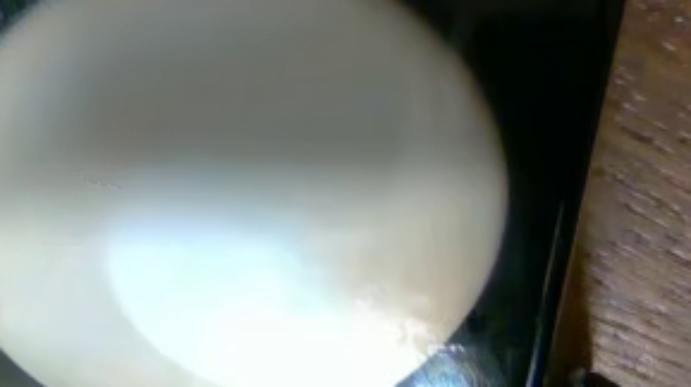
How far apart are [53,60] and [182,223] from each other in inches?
0.82

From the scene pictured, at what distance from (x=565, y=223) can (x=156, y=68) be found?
0.047 metres

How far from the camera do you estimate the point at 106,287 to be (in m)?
0.081

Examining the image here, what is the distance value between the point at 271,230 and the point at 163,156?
0.014 metres

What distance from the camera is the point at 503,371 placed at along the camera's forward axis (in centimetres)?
9.7

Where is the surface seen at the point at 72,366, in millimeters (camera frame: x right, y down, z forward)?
(-31, 20, 86)

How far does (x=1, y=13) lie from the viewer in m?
0.067

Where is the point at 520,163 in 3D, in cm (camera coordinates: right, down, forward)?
(1.7, -0.3, 8.3)

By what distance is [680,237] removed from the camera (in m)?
0.100

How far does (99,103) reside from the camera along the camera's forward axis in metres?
0.071

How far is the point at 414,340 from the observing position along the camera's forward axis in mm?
91

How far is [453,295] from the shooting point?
0.291 ft

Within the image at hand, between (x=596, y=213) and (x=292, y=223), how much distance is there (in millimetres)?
37

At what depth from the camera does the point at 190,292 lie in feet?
0.270

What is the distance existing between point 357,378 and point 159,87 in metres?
0.042

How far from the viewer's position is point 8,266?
3.11 inches

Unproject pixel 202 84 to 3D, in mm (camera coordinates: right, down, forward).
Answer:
(-14, -10, 72)
